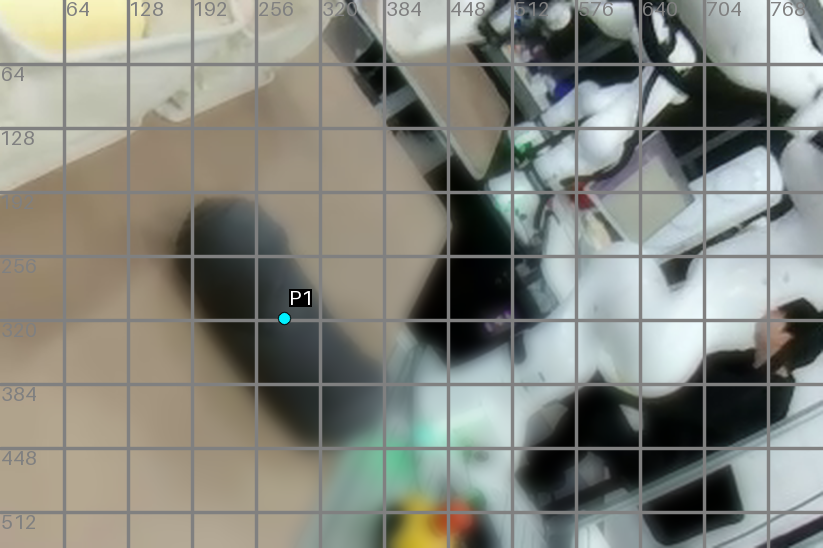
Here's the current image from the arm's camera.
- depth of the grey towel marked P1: 0.557 m
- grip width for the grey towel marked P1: 0.082 m
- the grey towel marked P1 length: 0.208 m
